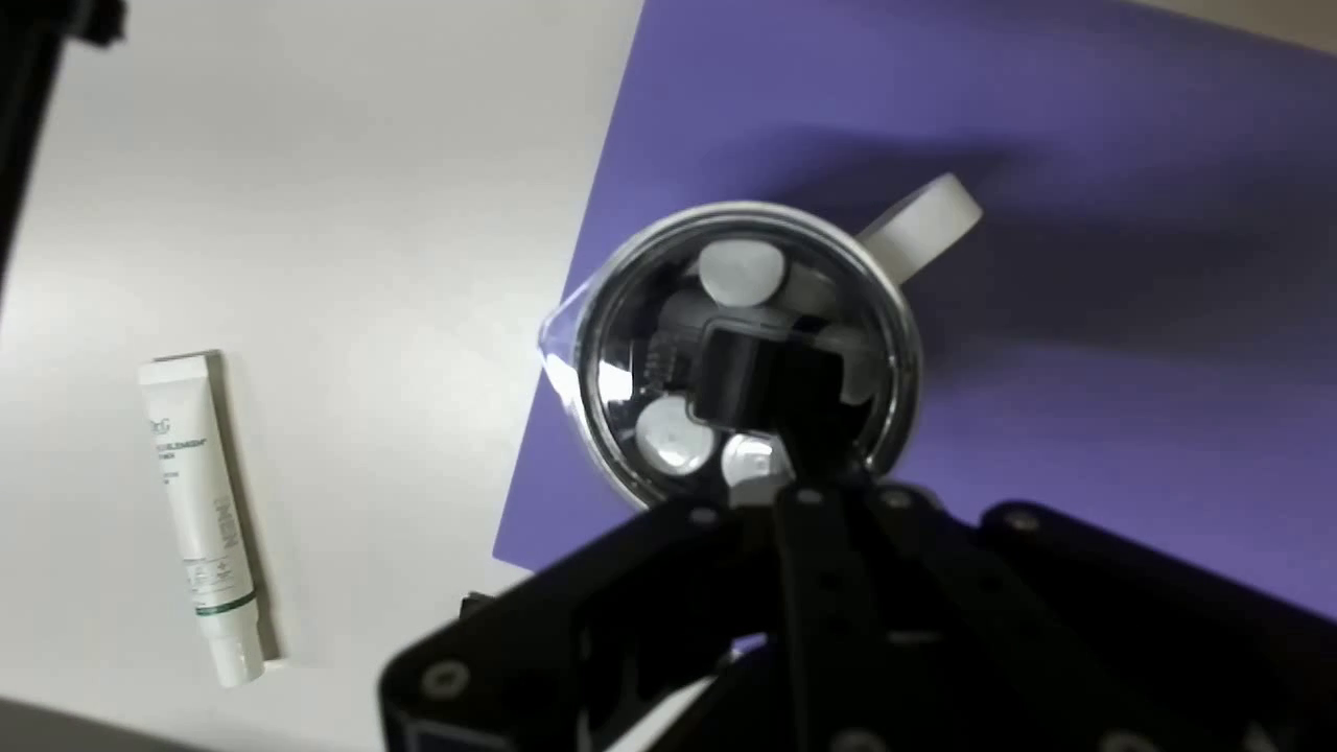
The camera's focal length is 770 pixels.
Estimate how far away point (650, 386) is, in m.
0.195
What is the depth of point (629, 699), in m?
0.107
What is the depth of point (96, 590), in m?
0.360
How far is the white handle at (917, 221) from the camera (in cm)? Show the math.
True size ≈ 1.8 cm
Opposite edges: (900, 200), (942, 253)
Size in pixels = √((942 - 900)² + (253 - 200)²) = 68 px
Depth = focal length · true size / size in pixels = 770 · 1.8 / 68 = 20.4 cm
